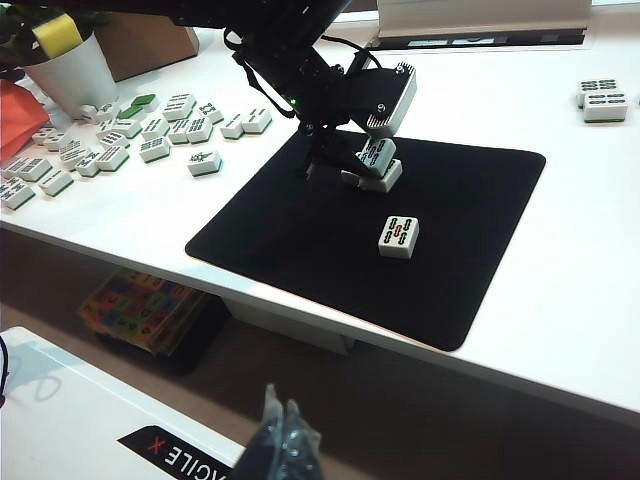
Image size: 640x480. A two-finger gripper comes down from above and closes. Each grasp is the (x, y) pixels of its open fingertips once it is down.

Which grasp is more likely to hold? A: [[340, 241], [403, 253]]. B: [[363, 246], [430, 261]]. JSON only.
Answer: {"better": "B", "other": "finger_hits_object"}

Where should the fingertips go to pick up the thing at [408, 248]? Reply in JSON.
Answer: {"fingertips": [[375, 250], [420, 251]]}

